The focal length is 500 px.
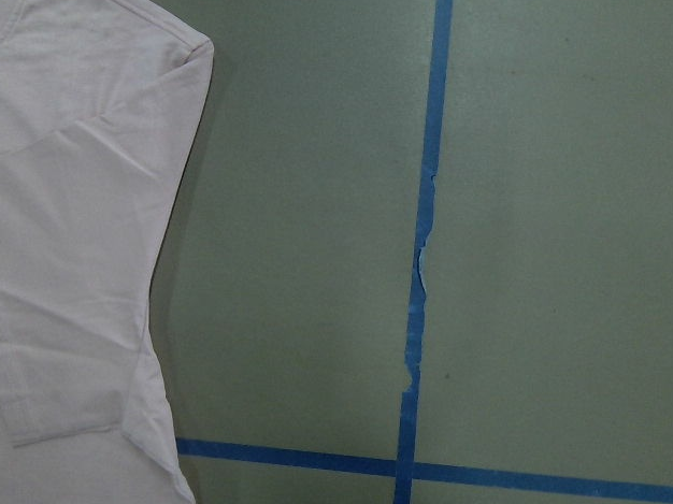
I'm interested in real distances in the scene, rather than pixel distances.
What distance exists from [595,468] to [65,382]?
32.1cm

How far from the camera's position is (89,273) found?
0.309 metres

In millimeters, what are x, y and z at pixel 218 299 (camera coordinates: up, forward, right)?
(-29, 306, -72)

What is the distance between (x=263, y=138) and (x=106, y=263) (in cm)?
12.5

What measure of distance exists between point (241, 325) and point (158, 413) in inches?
2.72

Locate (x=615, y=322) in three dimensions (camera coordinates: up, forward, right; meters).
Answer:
(-0.042, 0.292, 0.164)

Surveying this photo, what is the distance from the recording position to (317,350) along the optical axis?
0.986 ft

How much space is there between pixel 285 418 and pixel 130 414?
9.1 cm

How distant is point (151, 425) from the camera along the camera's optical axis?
0.942 ft

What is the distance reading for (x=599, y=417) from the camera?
0.951ft

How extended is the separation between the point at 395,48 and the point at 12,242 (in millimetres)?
269

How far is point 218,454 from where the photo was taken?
0.985ft

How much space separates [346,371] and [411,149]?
14.0 cm

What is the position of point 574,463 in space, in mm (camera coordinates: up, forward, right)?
(-124, 289, 139)

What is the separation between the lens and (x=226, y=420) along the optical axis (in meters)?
0.301

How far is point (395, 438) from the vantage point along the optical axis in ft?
0.968

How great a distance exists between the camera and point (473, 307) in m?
0.297

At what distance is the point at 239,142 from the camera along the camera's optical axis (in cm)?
31.1
